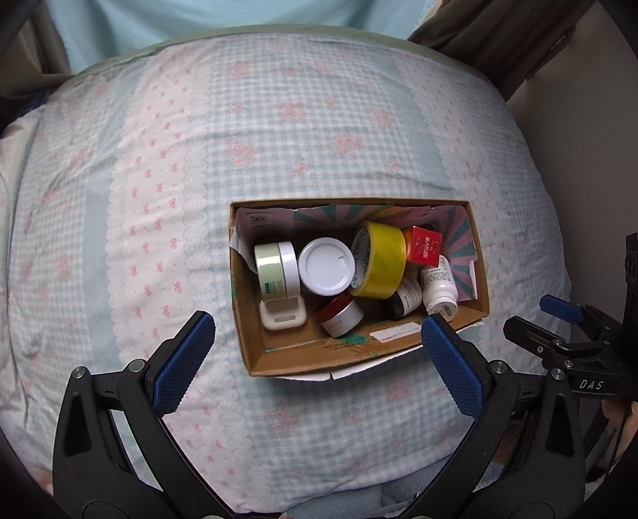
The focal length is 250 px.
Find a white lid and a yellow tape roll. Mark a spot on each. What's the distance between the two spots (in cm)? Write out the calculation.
White lid: pixel (326, 264), depth ≈ 28.4 cm
Yellow tape roll: pixel (377, 247), depth ≈ 26.3 cm
Difference across the image ≈ 5.8 cm
Depth difference = 28.4 - 26.3 = 2.1 cm
Total distance = √(difference across the image² + depth difference²) = √(5.8² + 2.1²) = 6.2 cm
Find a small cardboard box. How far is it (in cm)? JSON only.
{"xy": [300, 350], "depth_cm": 26.8}
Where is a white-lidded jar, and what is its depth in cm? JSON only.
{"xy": [437, 283], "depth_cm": 28.6}
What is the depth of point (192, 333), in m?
0.095
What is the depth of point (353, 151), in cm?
38.2
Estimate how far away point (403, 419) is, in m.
0.303
